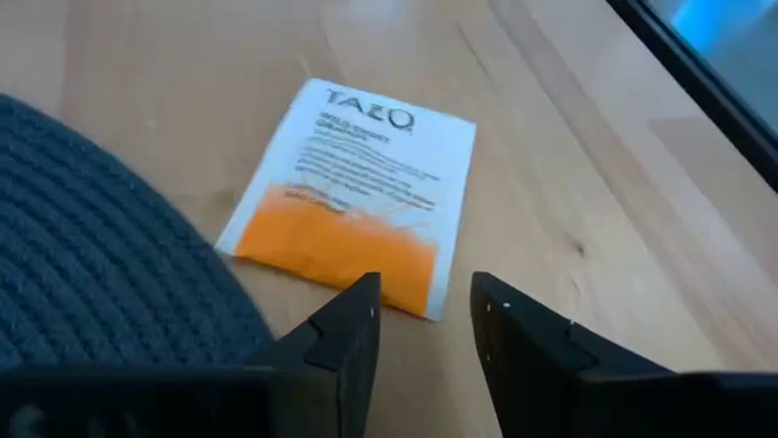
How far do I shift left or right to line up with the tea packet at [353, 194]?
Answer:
0.024 m left
